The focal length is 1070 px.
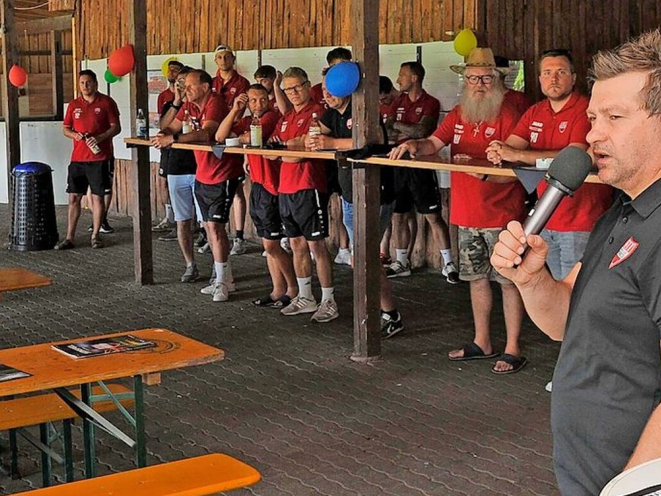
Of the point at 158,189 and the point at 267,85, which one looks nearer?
the point at 267,85

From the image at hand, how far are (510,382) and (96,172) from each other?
6303 mm

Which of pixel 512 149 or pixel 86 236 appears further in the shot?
pixel 86 236

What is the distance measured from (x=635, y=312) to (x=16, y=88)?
36.3 feet

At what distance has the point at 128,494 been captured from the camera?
313 centimetres

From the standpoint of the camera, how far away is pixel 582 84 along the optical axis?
9.81 m

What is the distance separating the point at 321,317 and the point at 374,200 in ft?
4.22

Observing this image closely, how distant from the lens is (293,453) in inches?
194

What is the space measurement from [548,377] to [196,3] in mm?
8113

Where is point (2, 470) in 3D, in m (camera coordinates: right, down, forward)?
(-1.45, 0.98, 4.75)

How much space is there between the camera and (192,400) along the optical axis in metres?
5.82

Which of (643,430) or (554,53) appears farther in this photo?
(554,53)

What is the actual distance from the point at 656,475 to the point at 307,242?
19.4ft

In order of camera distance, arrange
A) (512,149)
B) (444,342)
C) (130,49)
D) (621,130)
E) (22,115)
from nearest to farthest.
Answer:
(621,130), (512,149), (444,342), (130,49), (22,115)

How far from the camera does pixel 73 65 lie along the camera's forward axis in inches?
707

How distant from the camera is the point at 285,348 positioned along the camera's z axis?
6883 millimetres

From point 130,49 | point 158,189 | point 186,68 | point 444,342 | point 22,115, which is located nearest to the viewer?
point 444,342

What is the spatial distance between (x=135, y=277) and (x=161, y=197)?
4277 millimetres

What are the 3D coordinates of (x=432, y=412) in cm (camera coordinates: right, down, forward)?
(53, 85, 551)

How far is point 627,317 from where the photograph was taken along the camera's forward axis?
1943 mm

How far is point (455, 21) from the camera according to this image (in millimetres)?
9250

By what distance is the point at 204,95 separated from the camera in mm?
8723

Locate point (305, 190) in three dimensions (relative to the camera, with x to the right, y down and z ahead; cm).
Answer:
(-18, -40, 745)
